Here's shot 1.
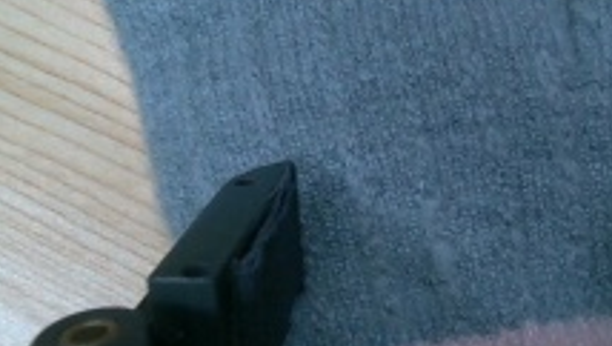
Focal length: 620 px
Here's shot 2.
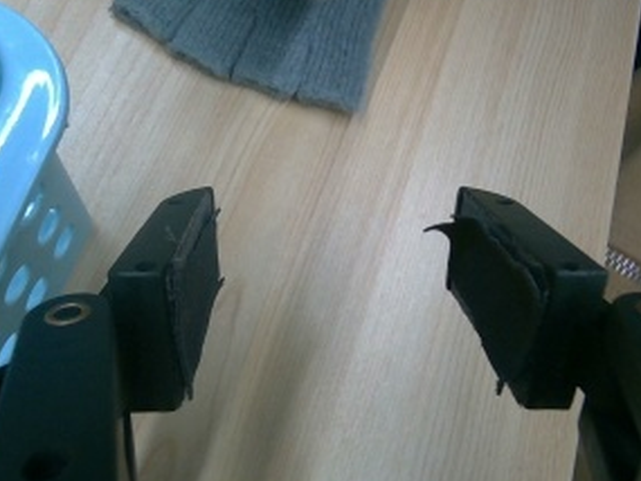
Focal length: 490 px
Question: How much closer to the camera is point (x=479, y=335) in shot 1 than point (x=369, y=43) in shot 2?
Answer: 0.10m

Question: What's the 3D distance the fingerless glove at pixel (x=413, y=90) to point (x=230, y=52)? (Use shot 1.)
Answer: 0.04m

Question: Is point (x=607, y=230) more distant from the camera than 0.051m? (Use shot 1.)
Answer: yes

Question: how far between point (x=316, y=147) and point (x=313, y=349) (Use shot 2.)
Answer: 0.07m

